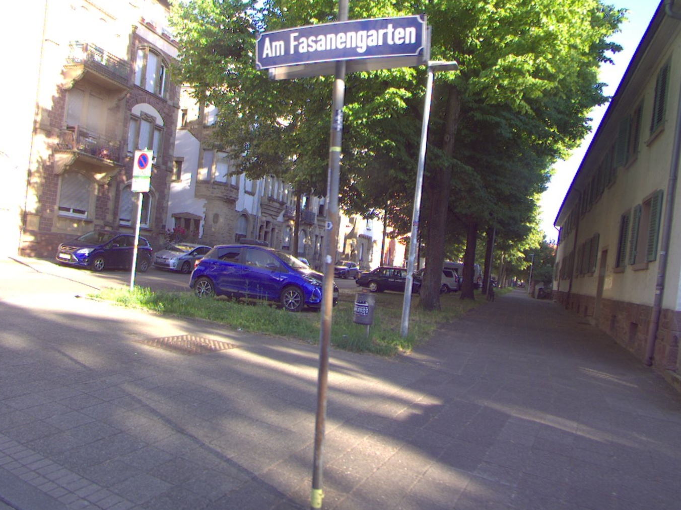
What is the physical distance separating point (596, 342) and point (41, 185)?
20908mm

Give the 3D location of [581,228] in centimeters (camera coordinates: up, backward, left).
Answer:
(127, -2524, -1190)

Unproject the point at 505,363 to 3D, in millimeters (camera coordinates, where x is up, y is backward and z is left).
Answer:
(-1676, -8039, -2642)

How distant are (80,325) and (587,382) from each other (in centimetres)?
760

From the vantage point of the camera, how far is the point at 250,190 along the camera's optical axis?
1452 inches

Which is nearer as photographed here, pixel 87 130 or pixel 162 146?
pixel 87 130

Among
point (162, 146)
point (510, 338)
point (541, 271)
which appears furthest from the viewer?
point (541, 271)

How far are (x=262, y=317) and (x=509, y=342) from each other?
5070 mm

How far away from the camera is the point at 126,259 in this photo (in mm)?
20535

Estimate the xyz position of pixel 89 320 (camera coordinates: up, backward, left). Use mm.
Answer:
(-1052, -8066, 4164)

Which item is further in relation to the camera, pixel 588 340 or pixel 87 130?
pixel 87 130

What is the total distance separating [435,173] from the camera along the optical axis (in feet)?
46.8

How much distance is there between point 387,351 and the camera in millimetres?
7440

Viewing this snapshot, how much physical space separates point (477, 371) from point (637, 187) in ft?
27.2

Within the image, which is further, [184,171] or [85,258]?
[184,171]

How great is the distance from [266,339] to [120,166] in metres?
18.1

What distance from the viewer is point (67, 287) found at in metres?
12.7

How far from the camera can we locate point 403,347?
812cm

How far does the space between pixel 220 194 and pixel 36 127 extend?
548 inches

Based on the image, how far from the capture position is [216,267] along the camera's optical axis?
1255cm

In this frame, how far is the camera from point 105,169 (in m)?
23.0

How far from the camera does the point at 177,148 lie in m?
34.4

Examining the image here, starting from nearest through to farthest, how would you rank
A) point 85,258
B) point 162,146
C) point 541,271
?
point 85,258
point 162,146
point 541,271
